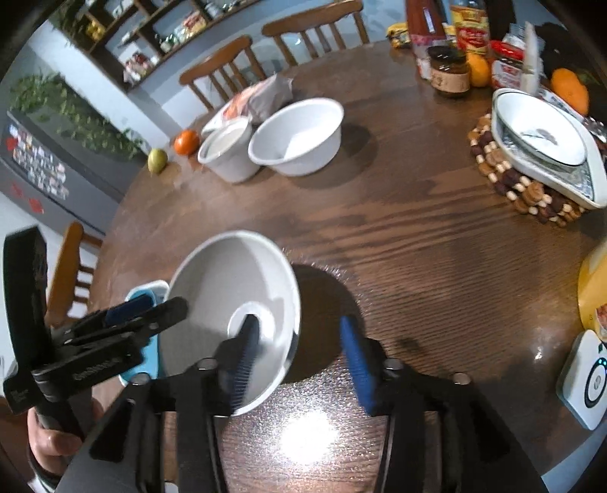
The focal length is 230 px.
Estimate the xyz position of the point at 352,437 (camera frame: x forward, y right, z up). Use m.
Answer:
(0.136, 0.038, -0.133)

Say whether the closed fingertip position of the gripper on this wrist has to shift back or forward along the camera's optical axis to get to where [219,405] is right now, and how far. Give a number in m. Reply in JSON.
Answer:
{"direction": "back", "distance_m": 0.063}

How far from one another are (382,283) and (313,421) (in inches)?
4.87

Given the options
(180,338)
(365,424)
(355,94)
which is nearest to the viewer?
(365,424)

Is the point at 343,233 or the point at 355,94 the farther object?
the point at 355,94

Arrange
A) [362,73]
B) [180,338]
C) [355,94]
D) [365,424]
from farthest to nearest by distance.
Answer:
[362,73] > [355,94] > [180,338] > [365,424]

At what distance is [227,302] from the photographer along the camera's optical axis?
212 millimetres

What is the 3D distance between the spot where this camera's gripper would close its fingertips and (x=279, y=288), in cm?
5.9

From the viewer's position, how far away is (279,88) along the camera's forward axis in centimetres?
32.8

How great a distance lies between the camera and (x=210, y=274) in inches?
7.96

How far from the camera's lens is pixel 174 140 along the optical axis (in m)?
0.592

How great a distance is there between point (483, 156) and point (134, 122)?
1.671 meters

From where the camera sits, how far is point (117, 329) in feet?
0.364

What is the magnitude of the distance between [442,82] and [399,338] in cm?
32.3

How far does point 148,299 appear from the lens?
20.7cm

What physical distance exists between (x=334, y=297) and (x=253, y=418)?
0.132 m

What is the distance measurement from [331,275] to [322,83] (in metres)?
0.390

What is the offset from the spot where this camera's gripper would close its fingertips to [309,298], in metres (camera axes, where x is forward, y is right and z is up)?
(0.070, 0.005, 0.003)

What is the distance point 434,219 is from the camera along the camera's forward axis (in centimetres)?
17.8

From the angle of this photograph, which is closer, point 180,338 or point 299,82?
point 180,338

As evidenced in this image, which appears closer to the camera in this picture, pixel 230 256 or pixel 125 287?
pixel 230 256

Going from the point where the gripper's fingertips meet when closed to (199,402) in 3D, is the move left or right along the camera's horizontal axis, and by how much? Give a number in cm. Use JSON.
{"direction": "left", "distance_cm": 3.4}

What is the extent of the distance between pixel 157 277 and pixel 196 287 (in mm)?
166

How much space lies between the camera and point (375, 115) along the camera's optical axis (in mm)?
261

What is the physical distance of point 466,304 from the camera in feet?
0.465

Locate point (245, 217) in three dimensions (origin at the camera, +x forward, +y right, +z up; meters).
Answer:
(0.275, -0.068, 0.051)

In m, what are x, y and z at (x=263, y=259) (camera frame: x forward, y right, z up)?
(0.179, -0.030, 0.000)
